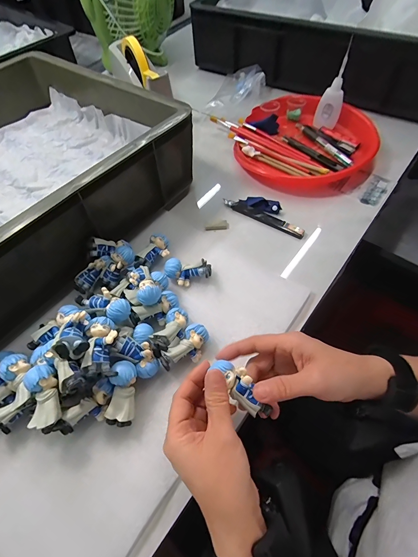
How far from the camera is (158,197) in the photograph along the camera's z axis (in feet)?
1.49

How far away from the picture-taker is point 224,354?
27.5 centimetres

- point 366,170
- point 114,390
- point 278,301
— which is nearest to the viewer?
point 114,390

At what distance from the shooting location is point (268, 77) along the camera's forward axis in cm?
65.6

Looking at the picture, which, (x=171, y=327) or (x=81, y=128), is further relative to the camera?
(x=81, y=128)

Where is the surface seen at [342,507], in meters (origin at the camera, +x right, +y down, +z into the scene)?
(0.168, 0.291, 0.349)

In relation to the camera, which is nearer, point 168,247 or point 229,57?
point 168,247

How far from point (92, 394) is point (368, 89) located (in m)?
0.71

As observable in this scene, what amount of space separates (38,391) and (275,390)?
0.728ft

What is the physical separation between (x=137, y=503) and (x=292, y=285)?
0.29 meters

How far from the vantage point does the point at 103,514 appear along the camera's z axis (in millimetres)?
252

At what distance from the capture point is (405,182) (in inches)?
30.60

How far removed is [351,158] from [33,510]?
64.5 centimetres

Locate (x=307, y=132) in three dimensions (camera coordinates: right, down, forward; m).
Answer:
(0.187, -0.275, 0.548)

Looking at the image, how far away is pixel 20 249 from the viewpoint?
0.40m

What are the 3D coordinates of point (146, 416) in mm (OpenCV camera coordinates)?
(-67, 148, 299)

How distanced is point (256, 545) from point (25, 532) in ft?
0.70

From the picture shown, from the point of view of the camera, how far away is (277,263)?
1.342 feet

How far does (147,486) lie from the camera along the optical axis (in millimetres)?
264

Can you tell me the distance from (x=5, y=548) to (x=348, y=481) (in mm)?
400

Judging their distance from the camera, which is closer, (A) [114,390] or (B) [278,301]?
(A) [114,390]

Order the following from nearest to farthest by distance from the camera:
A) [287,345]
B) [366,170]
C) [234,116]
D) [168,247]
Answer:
[287,345], [168,247], [366,170], [234,116]

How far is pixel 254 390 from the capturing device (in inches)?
9.56
